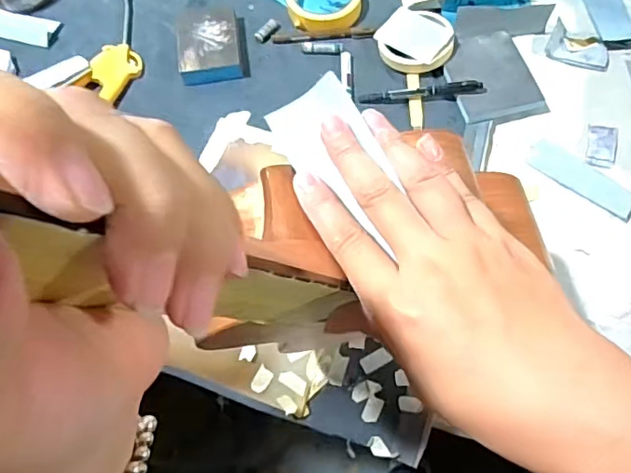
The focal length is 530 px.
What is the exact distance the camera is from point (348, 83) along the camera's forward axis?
2.044ft

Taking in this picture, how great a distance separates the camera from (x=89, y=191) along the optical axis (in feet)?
0.309

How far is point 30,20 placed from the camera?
677 millimetres

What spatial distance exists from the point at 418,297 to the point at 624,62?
1.977ft

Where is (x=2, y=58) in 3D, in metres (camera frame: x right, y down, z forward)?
(-0.371, -0.215, 0.664)

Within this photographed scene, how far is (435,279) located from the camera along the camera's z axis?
195mm

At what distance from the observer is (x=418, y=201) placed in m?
0.214

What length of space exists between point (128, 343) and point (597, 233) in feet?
1.730

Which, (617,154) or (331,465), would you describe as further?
(331,465)

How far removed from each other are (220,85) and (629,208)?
1.617ft

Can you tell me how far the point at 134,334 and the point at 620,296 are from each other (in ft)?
1.684

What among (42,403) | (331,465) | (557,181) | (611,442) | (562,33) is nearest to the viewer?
(42,403)

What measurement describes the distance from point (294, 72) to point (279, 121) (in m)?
0.412

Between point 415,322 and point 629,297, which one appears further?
point 629,297

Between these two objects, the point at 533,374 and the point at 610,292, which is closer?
the point at 533,374

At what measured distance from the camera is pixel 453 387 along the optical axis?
0.604ft

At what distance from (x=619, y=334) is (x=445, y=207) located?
1.301ft

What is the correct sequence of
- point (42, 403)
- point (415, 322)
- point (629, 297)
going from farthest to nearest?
point (629, 297) > point (415, 322) > point (42, 403)

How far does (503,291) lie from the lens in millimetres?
188

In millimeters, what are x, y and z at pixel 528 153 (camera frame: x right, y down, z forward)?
(248, -97, 586)

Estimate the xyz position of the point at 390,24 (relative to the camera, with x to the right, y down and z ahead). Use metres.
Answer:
(0.093, -0.261, 0.627)

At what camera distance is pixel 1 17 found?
67.7 cm

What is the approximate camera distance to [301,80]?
25.06 inches
